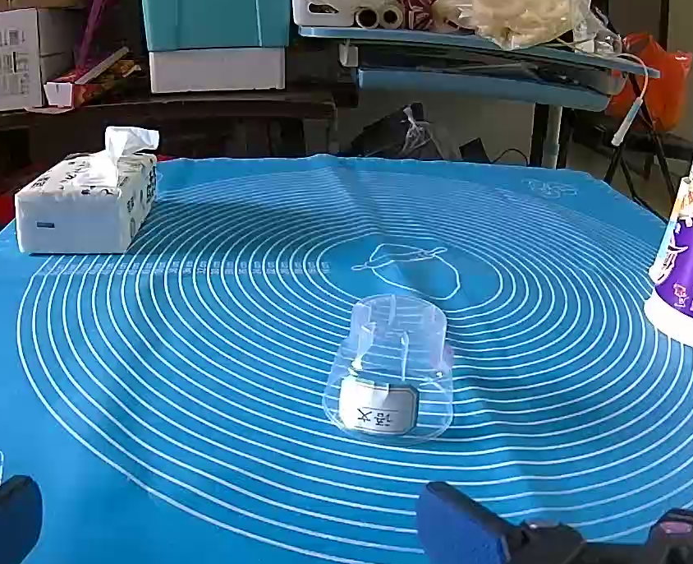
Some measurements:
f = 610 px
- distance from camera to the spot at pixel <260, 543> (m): 0.205
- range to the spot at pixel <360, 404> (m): 0.261
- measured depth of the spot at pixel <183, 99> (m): 1.130
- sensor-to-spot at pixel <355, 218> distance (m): 0.534
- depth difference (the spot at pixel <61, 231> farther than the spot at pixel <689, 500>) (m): 0.189
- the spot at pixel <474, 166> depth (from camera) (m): 0.740
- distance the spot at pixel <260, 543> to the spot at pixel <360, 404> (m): 0.078
